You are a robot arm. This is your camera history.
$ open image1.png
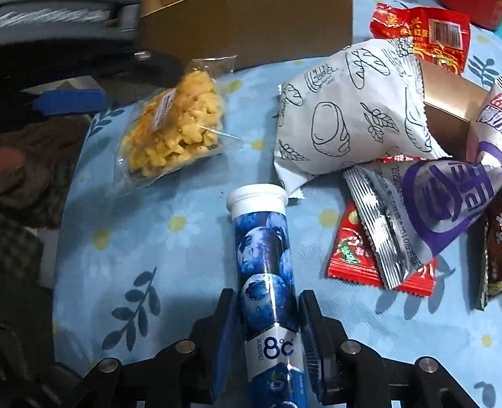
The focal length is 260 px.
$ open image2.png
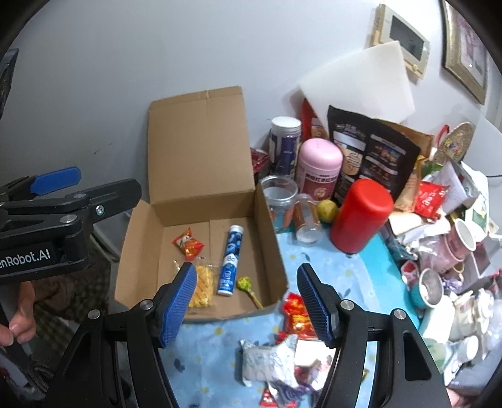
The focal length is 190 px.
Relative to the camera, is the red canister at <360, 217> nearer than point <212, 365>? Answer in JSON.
{"value": false}

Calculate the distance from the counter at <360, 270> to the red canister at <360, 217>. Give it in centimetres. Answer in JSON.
{"value_cm": 13.3}

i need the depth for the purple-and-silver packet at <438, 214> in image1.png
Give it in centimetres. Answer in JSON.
{"value_cm": 8.9}

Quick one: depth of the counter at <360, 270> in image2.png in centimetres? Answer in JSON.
{"value_cm": 36.3}

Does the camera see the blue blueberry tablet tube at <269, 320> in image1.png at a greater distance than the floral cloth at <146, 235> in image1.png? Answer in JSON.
{"value": false}

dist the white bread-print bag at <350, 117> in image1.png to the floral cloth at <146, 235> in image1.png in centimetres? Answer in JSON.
{"value_cm": 14.3}

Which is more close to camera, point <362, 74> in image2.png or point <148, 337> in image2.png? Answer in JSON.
{"value": "point <148, 337> in image2.png"}

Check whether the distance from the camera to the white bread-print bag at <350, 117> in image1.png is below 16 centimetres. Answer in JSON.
{"value": true}

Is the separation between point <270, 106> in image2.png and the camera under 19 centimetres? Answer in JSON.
{"value": false}

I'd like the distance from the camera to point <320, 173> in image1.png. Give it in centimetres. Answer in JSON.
{"value_cm": 13.7}

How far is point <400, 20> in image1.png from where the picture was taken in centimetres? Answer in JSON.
{"value_cm": 14.6}

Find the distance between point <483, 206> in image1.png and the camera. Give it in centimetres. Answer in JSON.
{"value_cm": 7.7}

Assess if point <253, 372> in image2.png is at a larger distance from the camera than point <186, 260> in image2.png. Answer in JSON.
{"value": false}

